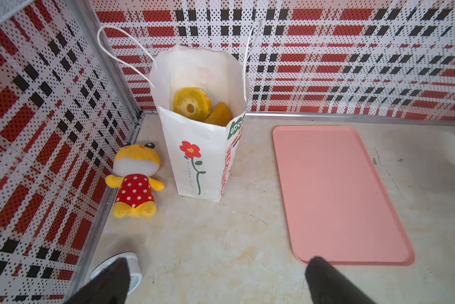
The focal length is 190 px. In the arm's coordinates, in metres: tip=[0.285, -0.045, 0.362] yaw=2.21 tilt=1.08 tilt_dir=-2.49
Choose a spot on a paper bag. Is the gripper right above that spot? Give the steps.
Paper bag: at (199, 168)
Where the gripper would land: (220, 295)
Error right in the image ~ -0.038 m
Error up in the image ~ 0.187 m
Image right, in the arm's axes = (cos(yaw), sin(yaw)) = (cos(2.21), sin(2.21)) = (-0.597, 0.803)
Image up, in the arm's axes = (-sin(yaw), cos(yaw)) = (-0.803, -0.597)
Move = error right * image right + error up * image up = -0.038 * (-0.597, 0.803) + 0.187 * (-0.803, -0.597) = (-0.127, -0.142) m
Target = tip + move = (0.285, -0.045) + (-0.127, -0.142) = (0.158, -0.187) m
Distance to move = sqrt((-0.127)**2 + (-0.142)**2) = 0.191 m
Lined up (within 0.02 m)? 0.191 >= 0.02, so no
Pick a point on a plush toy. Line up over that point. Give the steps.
Plush toy: at (134, 186)
Where the gripper would land: (220, 295)
Error right in the image ~ -0.204 m
Error up in the image ~ 0.204 m
Image right, in the arm's axes = (cos(yaw), sin(yaw)) = (cos(2.21), sin(2.21)) = (-0.597, 0.803)
Image up, in the arm's axes = (-sin(yaw), cos(yaw)) = (-0.803, -0.597)
Move = error right * image right + error up * image up = -0.204 * (-0.597, 0.803) + 0.204 * (-0.803, -0.597) = (-0.042, -0.286) m
Target = tip + move = (0.285, -0.045) + (-0.042, -0.286) = (0.243, -0.331) m
Distance to move = sqrt((-0.042)**2 + (-0.286)**2) = 0.289 m
Lined up already (within 0.02 m)? 0.289 >= 0.02, so no
